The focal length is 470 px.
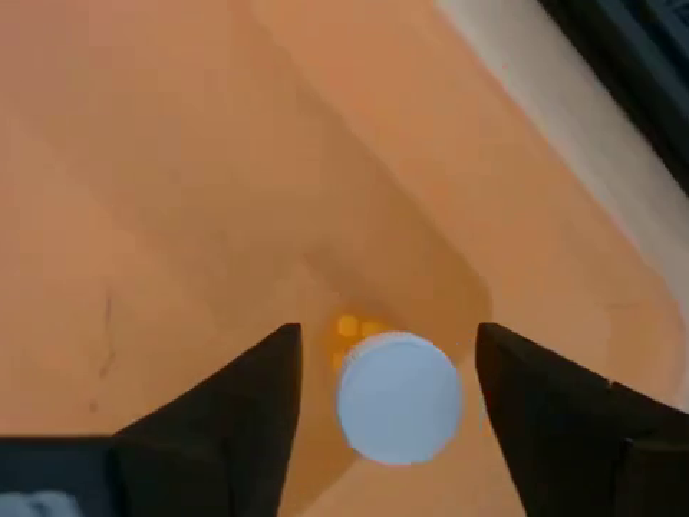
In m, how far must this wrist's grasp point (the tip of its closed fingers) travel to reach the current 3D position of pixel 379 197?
0.057

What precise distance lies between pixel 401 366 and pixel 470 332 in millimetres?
69

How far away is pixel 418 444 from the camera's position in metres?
0.092

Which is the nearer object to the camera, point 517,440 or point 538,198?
point 517,440

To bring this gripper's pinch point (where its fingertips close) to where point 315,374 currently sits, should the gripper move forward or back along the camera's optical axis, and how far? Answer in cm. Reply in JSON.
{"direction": "forward", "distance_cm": 3.9}

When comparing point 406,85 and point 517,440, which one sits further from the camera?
point 406,85

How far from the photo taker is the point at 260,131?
147 millimetres

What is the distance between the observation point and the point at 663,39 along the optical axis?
148mm

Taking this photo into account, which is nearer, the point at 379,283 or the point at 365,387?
the point at 365,387

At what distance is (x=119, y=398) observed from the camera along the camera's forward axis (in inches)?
5.56

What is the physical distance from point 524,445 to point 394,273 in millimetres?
76

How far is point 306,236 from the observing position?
0.148 meters

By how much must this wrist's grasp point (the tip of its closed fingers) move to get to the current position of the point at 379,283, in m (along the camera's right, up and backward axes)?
(0.001, 0.011, -0.042)

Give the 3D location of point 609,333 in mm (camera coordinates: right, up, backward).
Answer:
(92, -26, -161)

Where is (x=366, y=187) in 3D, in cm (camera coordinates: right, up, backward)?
(0.7, 2.3, -15.0)

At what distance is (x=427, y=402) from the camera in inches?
3.66

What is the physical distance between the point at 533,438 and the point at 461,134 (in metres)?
0.105

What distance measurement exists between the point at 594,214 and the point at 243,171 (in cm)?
12.0

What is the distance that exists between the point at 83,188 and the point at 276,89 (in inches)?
2.61

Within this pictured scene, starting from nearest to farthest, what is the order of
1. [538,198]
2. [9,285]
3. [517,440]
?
[517,440] → [9,285] → [538,198]

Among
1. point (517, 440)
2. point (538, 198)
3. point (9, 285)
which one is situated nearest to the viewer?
point (517, 440)

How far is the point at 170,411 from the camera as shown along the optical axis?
0.212ft

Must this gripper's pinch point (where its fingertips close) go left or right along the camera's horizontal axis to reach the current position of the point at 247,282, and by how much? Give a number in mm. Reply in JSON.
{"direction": "left", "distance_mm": 41}

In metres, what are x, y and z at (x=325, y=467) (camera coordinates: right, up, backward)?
(-0.006, -0.067, -0.149)

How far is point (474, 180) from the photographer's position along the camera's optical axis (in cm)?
15.6

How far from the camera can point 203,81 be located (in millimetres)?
145

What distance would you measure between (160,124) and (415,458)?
119mm
